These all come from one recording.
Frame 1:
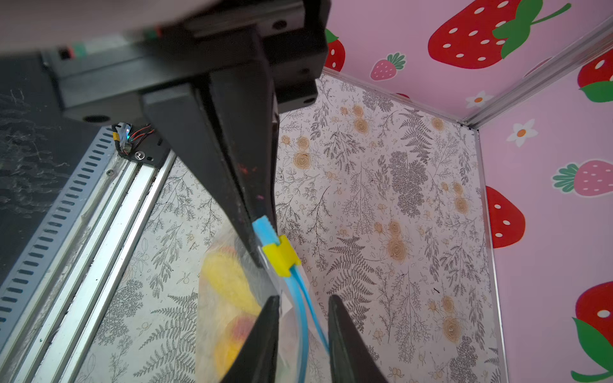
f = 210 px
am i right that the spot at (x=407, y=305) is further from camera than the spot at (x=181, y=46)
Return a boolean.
true
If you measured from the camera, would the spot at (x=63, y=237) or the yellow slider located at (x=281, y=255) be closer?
The yellow slider located at (x=281, y=255) is closer.
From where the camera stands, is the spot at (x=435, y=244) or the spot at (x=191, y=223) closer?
Looks like the spot at (x=191, y=223).
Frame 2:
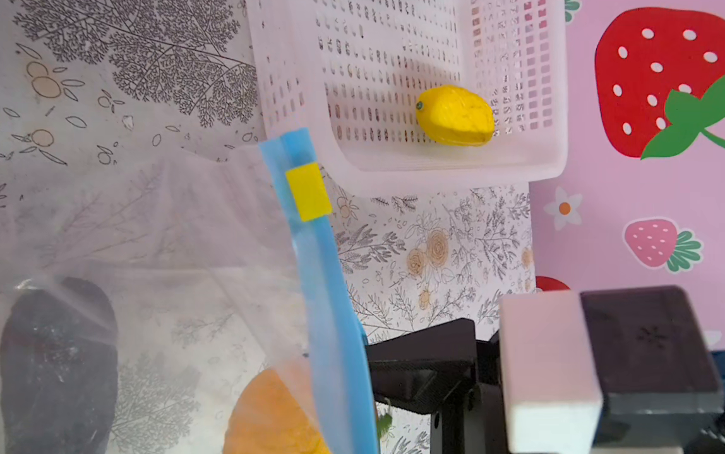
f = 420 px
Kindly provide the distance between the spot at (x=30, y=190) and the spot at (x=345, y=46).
Best guess: 24 centimetres.
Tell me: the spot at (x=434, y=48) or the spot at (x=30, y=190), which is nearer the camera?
The spot at (x=30, y=190), I think.
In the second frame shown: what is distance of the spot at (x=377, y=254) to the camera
Its depth is about 39 centimetres.
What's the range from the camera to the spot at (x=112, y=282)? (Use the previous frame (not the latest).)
I'd estimate 32 centimetres.
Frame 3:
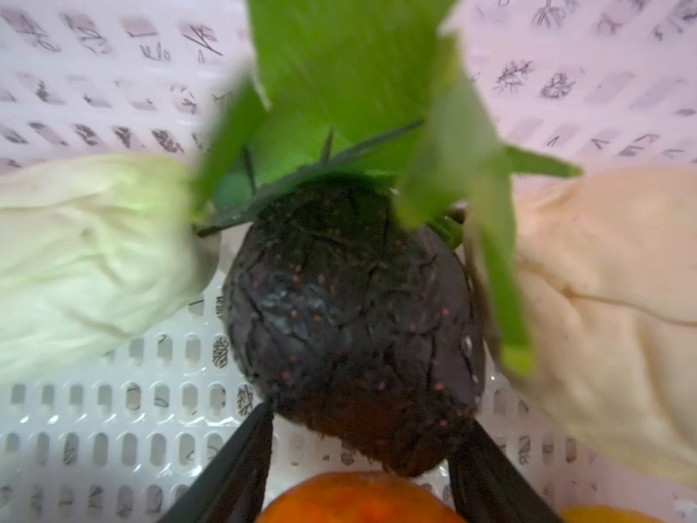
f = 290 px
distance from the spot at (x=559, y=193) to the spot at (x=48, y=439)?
That's roughly 18 centimetres.
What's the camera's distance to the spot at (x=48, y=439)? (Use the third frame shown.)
It's roughly 11 centimetres from the lens.
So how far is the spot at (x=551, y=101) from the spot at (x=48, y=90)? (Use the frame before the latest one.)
Looks like 42 centimetres.
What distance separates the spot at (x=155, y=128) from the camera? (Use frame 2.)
Maybe 27 centimetres.
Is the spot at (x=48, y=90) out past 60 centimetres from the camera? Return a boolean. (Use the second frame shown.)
false
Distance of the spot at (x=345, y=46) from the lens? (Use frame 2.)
Roughly 38 centimetres.
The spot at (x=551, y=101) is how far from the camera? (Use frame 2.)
It's about 45 centimetres away.
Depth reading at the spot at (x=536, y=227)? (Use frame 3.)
7 centimetres.
